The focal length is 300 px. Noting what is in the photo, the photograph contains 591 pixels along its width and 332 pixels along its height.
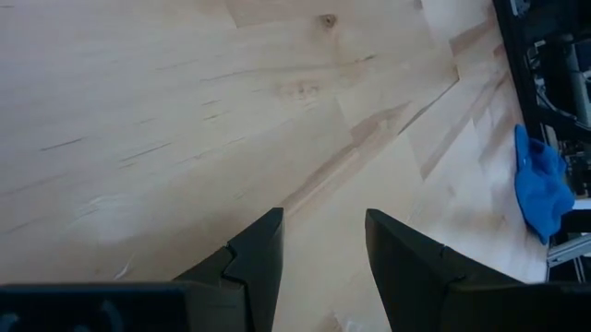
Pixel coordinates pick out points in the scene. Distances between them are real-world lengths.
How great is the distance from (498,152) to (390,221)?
369 mm

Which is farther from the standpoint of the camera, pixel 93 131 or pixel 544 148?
pixel 544 148

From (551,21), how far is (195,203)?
23.90 inches

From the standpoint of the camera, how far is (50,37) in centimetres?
8.1

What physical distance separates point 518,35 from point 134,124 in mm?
603

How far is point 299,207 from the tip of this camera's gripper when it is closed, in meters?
0.028

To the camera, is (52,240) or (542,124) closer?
(52,240)

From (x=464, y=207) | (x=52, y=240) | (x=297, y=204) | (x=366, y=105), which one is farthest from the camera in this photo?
(x=464, y=207)

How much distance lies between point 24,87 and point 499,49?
56.6 cm

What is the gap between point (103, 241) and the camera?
84 mm

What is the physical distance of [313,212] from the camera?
14.2cm

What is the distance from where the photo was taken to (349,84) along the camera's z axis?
0.573ft

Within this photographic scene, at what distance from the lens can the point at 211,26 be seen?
11.7 centimetres

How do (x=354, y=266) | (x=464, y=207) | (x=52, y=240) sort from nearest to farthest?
(x=52, y=240), (x=354, y=266), (x=464, y=207)

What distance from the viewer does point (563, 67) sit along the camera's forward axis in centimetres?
71.1

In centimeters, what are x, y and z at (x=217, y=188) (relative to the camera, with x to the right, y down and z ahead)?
(-3.0, 0.7, 11.0)

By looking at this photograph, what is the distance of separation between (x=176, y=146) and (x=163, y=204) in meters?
0.020

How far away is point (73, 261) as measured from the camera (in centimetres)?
7.9

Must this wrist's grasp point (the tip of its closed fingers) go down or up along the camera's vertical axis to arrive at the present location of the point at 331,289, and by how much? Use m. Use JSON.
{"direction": "down", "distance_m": 0.039}

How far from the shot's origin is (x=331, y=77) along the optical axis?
0.537 ft

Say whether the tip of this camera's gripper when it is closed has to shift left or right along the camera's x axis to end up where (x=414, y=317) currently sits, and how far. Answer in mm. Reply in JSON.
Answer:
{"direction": "right", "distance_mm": 17}

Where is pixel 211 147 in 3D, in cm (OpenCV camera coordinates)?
(-3.2, -0.8, 11.0)

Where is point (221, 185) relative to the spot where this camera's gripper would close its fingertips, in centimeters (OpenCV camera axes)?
(-3.9, -1.3, 0.1)

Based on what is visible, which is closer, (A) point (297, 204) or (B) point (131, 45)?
(B) point (131, 45)

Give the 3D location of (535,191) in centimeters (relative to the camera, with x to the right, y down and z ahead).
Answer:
(33.9, 3.2, 42.3)

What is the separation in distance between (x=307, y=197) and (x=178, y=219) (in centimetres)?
6.1

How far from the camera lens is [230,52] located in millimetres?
121
